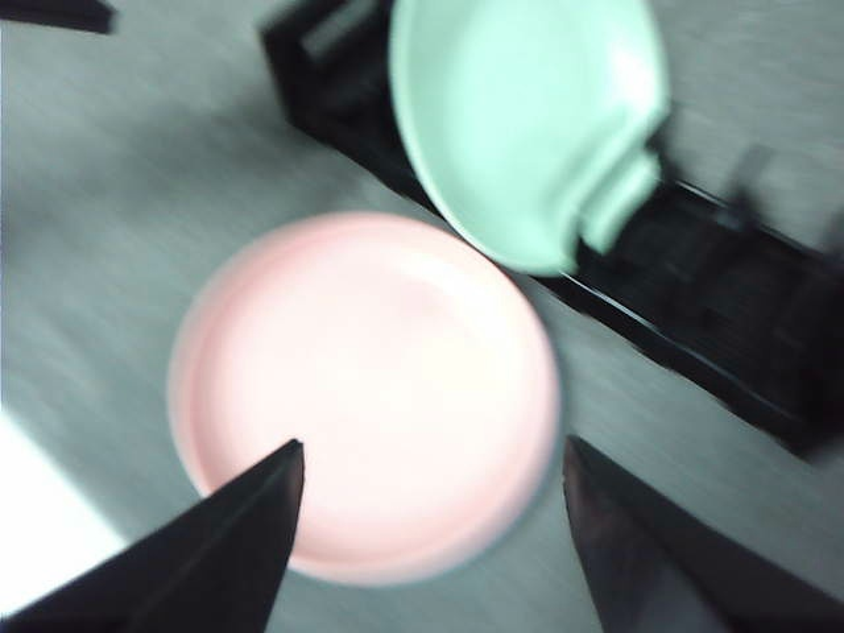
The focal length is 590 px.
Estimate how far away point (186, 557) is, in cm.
7.9
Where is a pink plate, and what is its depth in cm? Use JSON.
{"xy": [369, 396], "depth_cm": 34.7}
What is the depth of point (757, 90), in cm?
44.3
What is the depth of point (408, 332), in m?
0.36
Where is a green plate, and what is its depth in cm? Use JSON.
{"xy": [529, 120], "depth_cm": 36.0}
